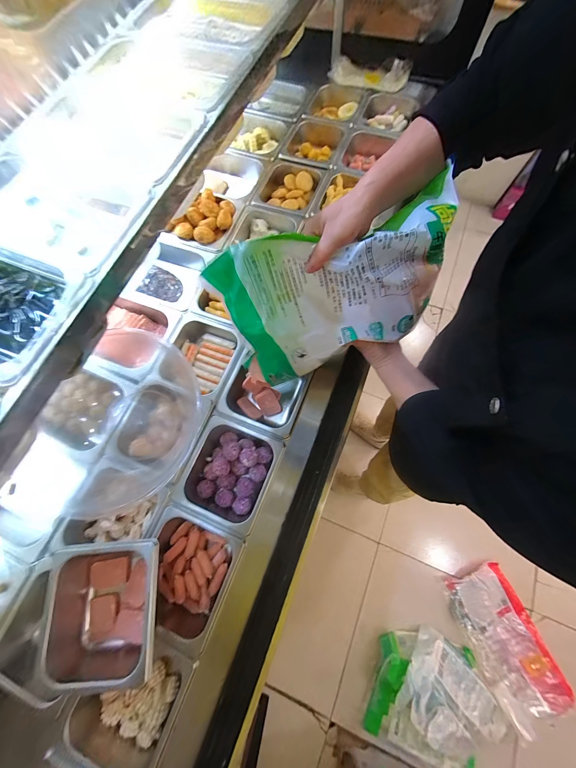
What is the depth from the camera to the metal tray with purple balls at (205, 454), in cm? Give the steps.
Opposite edges: (247, 429), (208, 520)
Physical size parallel to the image plane ≈ 19.0 cm
Apparent size = √((247 − 208)² + (520 − 429)²) = 99 px
Focal length ≈ 270 px
Depth = focal length × physical size ÷ apparent size = 270 × 19.0 ÷ 99 = 51.8 cm
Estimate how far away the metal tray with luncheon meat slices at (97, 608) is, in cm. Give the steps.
Opposite edges: (97, 545), (97, 693)
Physical size parallel to the image plane ≈ 22.7 cm
Apparent size = 693 − 545 = 148 px
Depth = focal length × physical size ÷ apparent size = 270 × 22.7 ÷ 148 = 41.4 cm
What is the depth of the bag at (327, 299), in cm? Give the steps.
Opposite edges: (209, 290), (457, 194)
Physical size parallel to the image plane ≈ 40.6 cm
Apparent size = √((457 − 209)² + (290 − 194)²) = 266 px
Depth = focal length × physical size ÷ apparent size = 270 × 40.6 ÷ 266 = 41.2 cm
